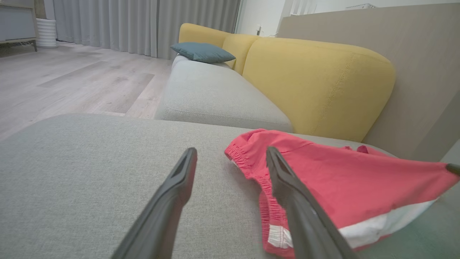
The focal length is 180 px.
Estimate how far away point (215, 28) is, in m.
3.296
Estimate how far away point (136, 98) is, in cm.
143.7
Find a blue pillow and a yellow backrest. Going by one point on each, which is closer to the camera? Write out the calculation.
Blue pillow: at (203, 52), depth ≈ 158.3 cm
Yellow backrest: at (326, 81), depth ≈ 65.7 cm
Depths: 65.7 < 158.3
Closer: yellow backrest
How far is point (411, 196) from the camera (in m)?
0.229
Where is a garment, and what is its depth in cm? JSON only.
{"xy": [374, 189], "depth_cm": 25.3}
